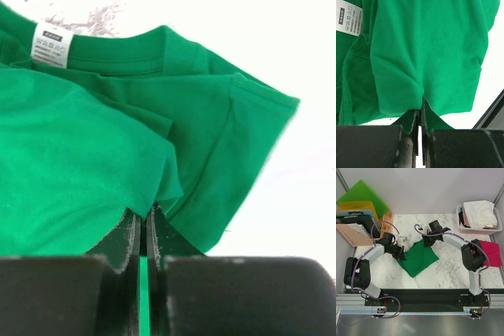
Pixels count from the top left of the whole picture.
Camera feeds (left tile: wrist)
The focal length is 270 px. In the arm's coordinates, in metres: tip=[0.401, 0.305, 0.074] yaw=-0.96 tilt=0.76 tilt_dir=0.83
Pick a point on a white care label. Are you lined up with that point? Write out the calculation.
White care label: at (50, 43)
Where the gripper would land, going straight down: (160, 188)
Error right in the picture ≈ -0.079 m
Error up in the picture ≈ 0.104 m
Picture right, in the arm's axes = (cos(yaw), sin(yaw)) = (cos(-0.96), sin(-0.96)) = (0.574, -0.819)
Picture up, in the arm's axes = (-sin(yaw), cos(yaw)) = (0.819, 0.574)
Move = error right × picture right + error up × picture up = -0.079 × (0.574, -0.819) + 0.104 × (0.819, 0.574) = (0.040, 0.124) m
Target = tip + move = (0.401, 0.305) + (0.040, 0.124) = (0.441, 0.429) m
Length of the move = √(0.040² + 0.124²) = 0.130 m
Lined up (within 0.02 m)? 0.130 ≥ 0.02, so no
